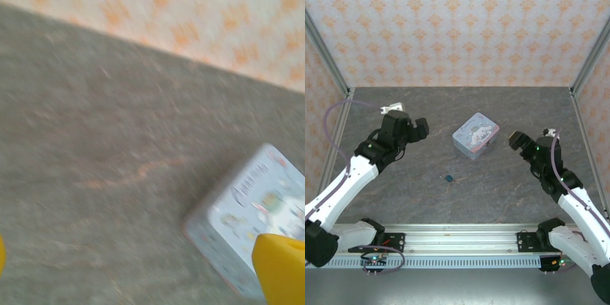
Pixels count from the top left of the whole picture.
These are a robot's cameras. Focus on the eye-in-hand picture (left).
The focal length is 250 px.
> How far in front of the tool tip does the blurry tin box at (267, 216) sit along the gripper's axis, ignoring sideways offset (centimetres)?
17.8 cm
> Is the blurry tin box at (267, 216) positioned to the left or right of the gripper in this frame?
right
